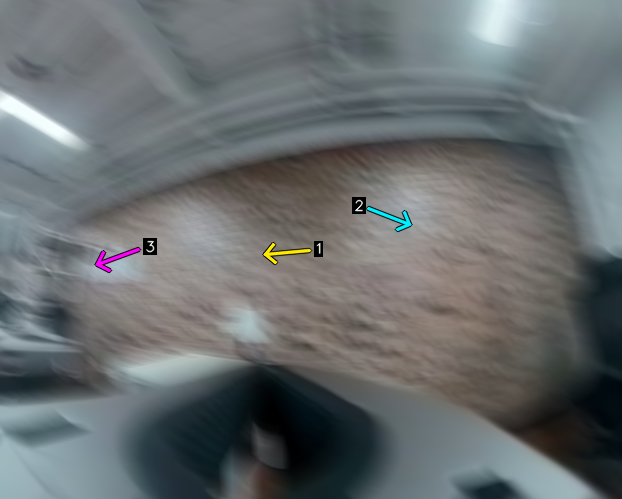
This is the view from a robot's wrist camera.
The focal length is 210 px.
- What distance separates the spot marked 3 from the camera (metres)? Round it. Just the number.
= 1.5
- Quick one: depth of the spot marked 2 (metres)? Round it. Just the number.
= 1.4
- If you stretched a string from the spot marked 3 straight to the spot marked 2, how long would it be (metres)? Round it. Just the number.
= 2.9
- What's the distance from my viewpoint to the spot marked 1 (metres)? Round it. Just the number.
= 1.4
